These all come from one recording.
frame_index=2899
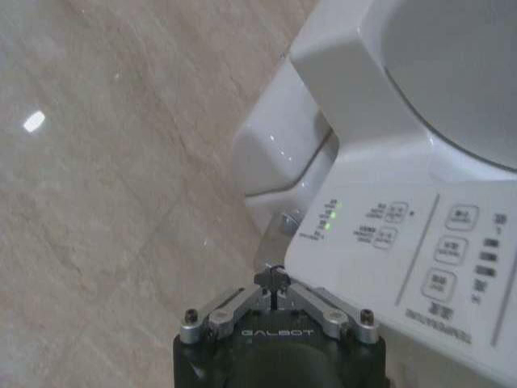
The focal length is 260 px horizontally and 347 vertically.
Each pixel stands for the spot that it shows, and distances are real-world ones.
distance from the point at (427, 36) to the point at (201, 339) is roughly 16.6 cm
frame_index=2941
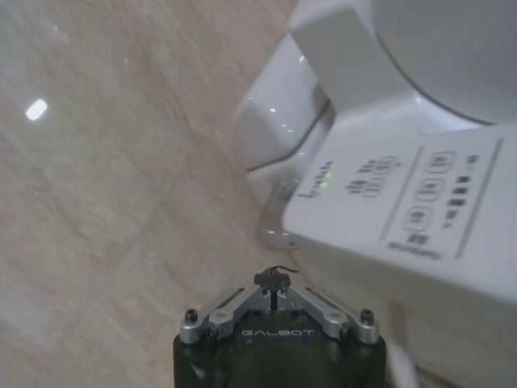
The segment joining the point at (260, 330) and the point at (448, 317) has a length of 9.0 cm.
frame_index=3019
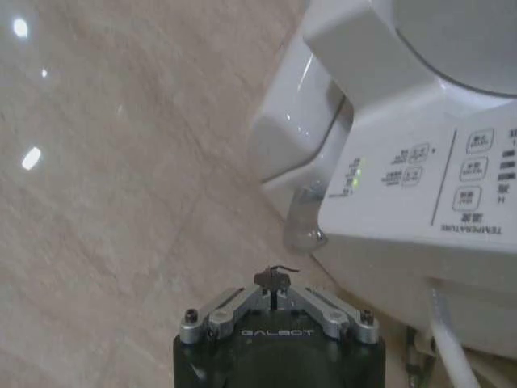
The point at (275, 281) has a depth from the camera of 17.1 cm.
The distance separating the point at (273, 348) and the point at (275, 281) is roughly 6.5 cm.
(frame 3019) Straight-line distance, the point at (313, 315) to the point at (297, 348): 2.9 cm.
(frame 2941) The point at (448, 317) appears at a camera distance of 12.2 cm.
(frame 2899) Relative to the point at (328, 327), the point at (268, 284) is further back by 4.5 cm.
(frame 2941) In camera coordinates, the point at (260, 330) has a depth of 12.1 cm.
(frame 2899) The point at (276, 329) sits 12.2 cm from the camera.
